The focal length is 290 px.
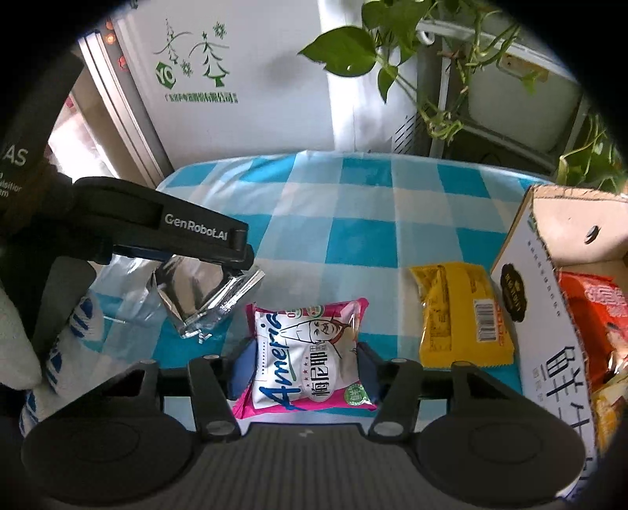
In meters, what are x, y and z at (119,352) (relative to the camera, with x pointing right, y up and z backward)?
(-0.149, -0.068, -0.193)

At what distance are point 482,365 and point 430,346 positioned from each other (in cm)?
3.8

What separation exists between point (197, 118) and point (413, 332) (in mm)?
479

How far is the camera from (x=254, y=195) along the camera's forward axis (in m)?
0.29

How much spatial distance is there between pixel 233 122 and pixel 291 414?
400 mm

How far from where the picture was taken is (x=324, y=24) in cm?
20.4

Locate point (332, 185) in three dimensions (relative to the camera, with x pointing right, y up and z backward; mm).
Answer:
(28, 85, -293)

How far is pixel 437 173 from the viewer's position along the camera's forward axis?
0.29m

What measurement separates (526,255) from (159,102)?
2.107ft

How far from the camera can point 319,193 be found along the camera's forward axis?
0.937 ft

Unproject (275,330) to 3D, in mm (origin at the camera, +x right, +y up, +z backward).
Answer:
(-15, -31, -142)

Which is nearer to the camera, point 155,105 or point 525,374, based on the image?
point 525,374

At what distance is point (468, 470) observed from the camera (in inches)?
1.46

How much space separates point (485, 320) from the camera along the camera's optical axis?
0.526 ft

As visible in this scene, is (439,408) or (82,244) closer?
(82,244)

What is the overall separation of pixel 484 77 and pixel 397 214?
373mm

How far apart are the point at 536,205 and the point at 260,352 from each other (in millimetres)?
182

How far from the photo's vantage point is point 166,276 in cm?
18.6

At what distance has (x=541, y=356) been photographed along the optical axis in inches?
4.81

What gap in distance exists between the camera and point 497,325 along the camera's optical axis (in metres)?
0.16

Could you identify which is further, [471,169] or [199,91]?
[199,91]

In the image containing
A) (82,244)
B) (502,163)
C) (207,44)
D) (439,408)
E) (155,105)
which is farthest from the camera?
(502,163)

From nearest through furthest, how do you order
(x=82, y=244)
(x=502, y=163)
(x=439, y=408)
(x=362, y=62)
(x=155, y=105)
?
(x=82, y=244) < (x=439, y=408) < (x=362, y=62) < (x=155, y=105) < (x=502, y=163)
